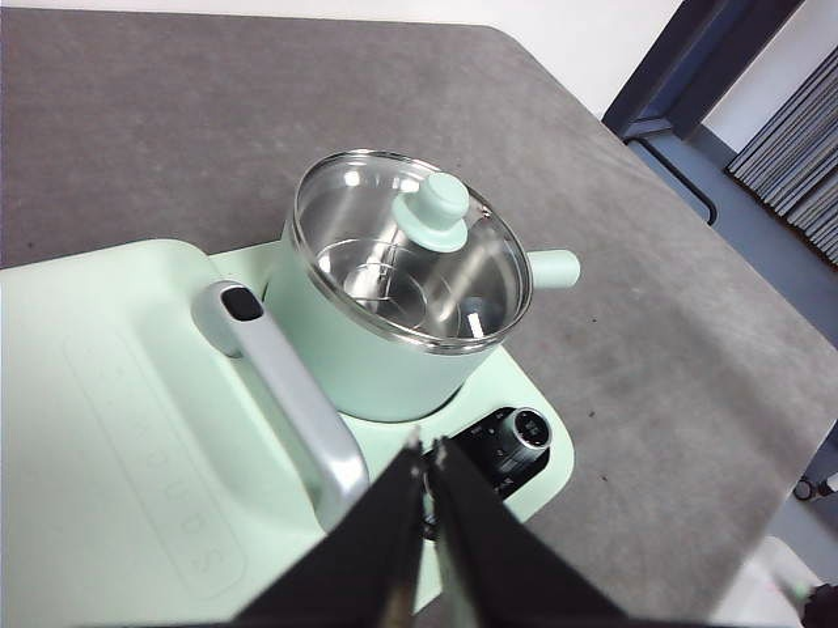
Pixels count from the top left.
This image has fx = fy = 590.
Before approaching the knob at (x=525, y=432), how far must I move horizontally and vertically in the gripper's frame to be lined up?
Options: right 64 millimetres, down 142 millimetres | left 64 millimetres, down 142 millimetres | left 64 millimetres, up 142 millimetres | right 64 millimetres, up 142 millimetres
right 64 millimetres, down 142 millimetres

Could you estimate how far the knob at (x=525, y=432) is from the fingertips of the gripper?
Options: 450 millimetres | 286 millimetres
286 millimetres

